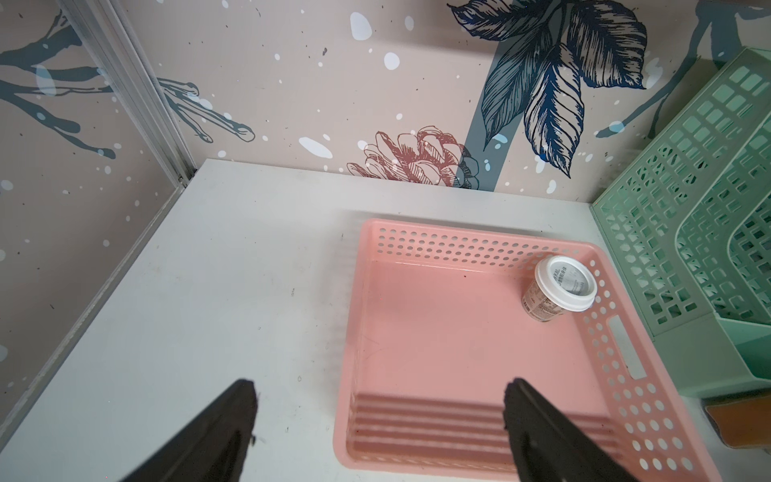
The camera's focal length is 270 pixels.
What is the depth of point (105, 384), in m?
0.308
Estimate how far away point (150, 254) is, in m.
0.409
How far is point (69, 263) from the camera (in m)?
0.373
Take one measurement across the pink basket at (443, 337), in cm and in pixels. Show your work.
Physical size ~ 33.3 cm
Edges: (346, 342), (664, 369)
Size in the image = sqrt((664 - 346)**2 + (369 - 342)**2) = 319 px
